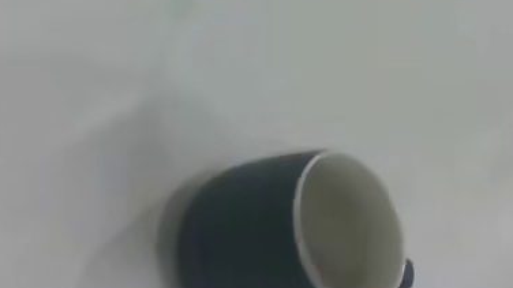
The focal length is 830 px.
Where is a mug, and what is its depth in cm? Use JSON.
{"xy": [291, 245], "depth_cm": 37.5}
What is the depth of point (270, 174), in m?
0.400
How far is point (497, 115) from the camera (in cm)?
72.8
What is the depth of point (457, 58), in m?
0.708
